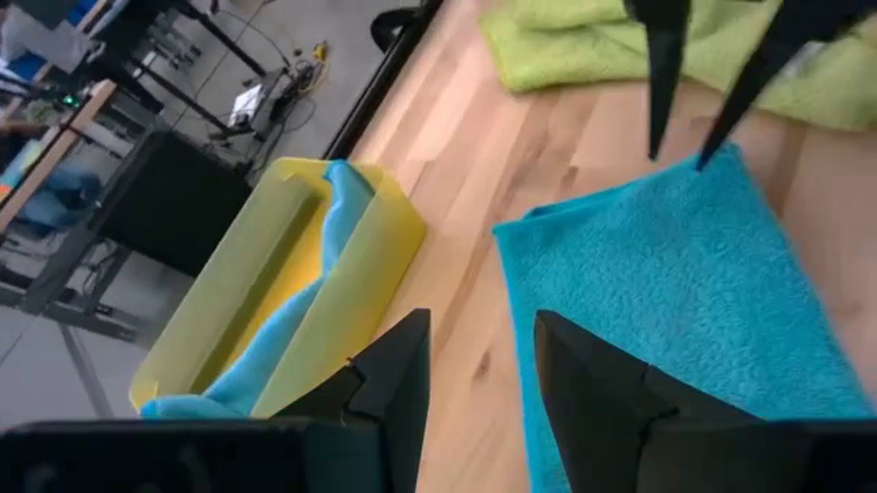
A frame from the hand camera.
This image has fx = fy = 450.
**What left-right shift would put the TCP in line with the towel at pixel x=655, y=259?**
0.108 m right

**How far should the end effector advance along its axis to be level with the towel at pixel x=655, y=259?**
Around 0.134 m

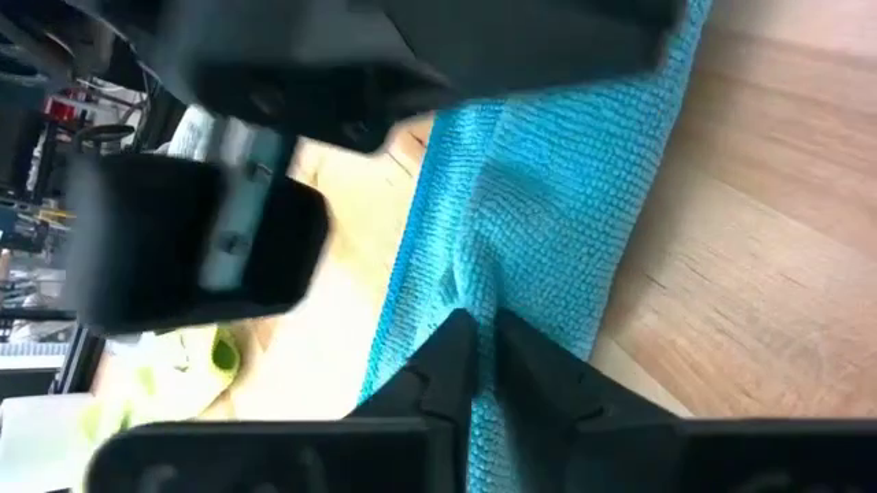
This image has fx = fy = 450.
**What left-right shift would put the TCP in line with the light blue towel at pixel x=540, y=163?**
0.013 m right

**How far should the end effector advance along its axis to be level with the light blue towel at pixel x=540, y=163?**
Around 0.008 m

